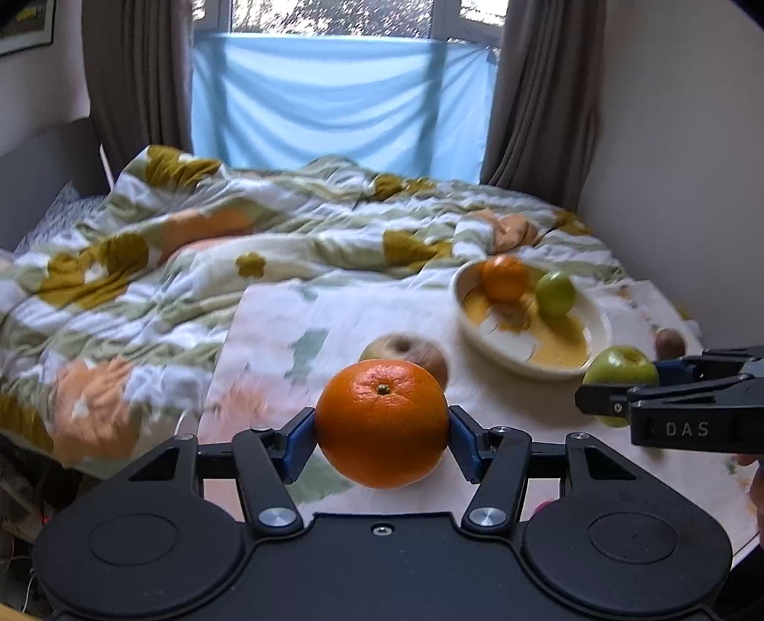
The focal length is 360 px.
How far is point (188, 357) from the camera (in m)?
0.538
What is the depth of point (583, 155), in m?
1.199
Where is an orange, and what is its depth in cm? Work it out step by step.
Pixel: (380, 412)
Edges: (314, 423), (448, 423)
Size in pixels = 448 - 314 = 134 px
Physical size ≈ 4.9 cm
Distance = focal length * physical size / size in pixels = 360 * 4.9 / 134 = 13.2 cm
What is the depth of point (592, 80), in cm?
98.0
